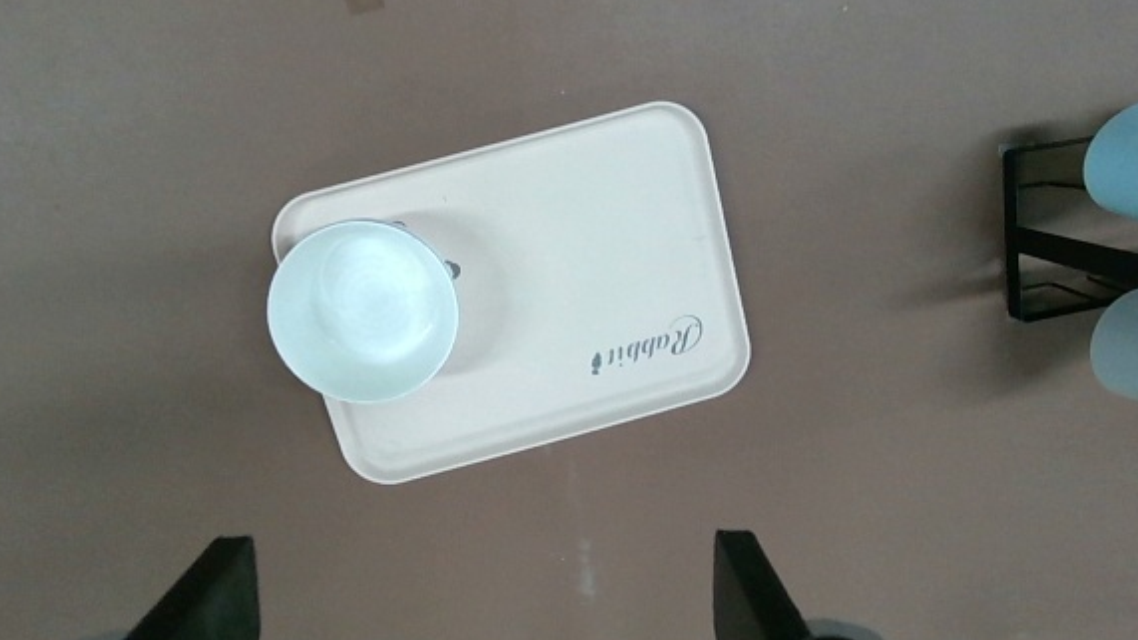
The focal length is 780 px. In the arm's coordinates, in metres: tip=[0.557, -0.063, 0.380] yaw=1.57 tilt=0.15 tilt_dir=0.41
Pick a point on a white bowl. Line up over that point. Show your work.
White bowl: pixel (361, 302)
Where the gripper would land: (490, 224)
Offset right in the image ≈ -0.090 m
Offset up in the image ≈ -0.048 m
Image right, in the arm's axes = (cos(yaw), sin(yaw)) = (cos(1.57), sin(1.57)) = (0.001, 1.000)
Image up, in the arm's axes = (-sin(yaw), cos(yaw)) = (-1.000, 0.001)
Move = offset right * image right + offset up * image up = -0.090 * (0.001, 1.000) + (-0.048) * (-1.000, 0.001) = (0.048, -0.090) m
New position = tip + move = (0.557, -0.063) + (0.048, -0.090) = (0.605, -0.153) m
Length of the move = sqrt(0.048^2 + (-0.090)^2) = 0.102 m
Lined up already (within 0.02 m)? 0.102 >= 0.02, so no
